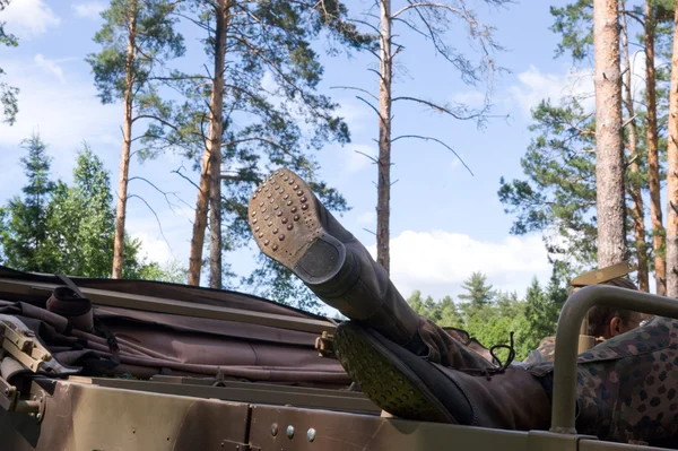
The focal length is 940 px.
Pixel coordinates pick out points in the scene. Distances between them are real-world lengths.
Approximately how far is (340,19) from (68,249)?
54.3 ft

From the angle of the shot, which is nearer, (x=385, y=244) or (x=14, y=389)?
(x=14, y=389)

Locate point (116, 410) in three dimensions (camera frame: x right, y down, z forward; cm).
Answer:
(-58, 48, 244)

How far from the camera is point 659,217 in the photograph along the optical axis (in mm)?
21953

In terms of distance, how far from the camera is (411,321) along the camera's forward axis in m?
2.15

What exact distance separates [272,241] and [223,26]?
17.1 m

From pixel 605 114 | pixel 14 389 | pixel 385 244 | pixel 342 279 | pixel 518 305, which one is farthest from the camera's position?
pixel 518 305

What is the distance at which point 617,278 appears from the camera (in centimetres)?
342

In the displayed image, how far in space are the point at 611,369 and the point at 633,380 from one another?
0.06 m

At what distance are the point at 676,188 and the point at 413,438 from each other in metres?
15.0

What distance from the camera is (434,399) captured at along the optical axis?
75.4 inches

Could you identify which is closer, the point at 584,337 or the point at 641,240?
the point at 584,337

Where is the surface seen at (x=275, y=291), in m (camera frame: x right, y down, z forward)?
(-1.55, 1.59, 22.69)

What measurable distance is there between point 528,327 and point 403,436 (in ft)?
83.1

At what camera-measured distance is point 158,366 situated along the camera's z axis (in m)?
3.92

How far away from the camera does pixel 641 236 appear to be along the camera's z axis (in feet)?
73.5

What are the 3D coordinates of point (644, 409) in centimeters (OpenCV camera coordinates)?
(70, 42, 216)

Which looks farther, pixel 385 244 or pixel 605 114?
pixel 385 244

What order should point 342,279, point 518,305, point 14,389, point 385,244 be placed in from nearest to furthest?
point 342,279
point 14,389
point 385,244
point 518,305

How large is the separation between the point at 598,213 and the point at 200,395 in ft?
29.5

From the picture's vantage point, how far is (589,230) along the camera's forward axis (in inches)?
950

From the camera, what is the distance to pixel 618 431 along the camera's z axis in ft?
6.92

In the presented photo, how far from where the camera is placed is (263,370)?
419cm
